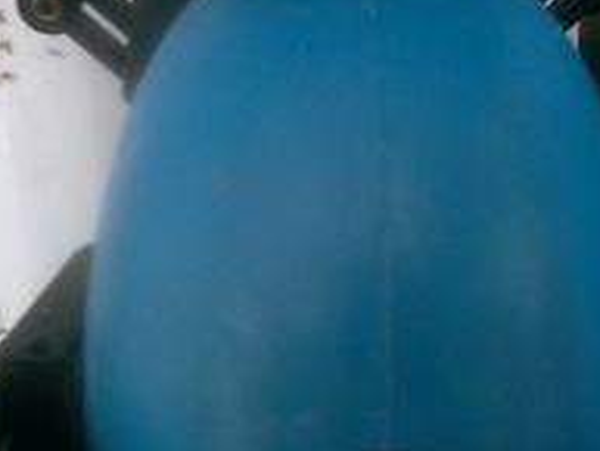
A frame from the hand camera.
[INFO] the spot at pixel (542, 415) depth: 6.6 cm
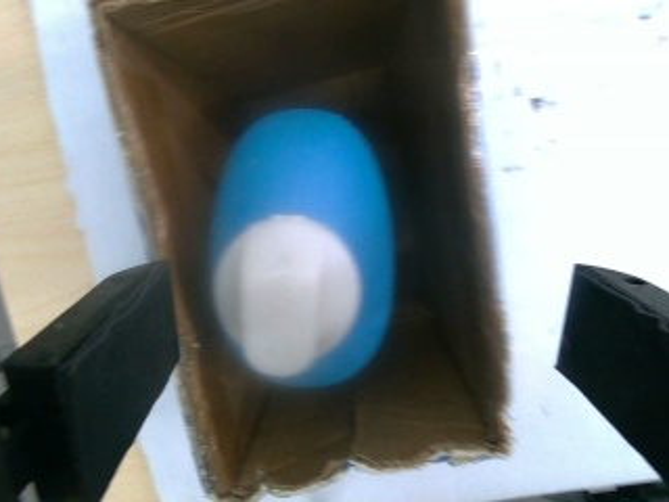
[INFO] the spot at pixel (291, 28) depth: 16.8 cm
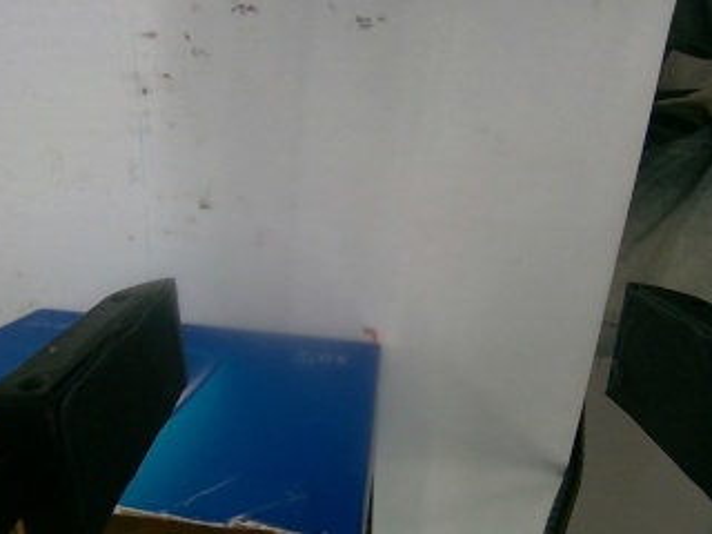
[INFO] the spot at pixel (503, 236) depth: 29.7 cm
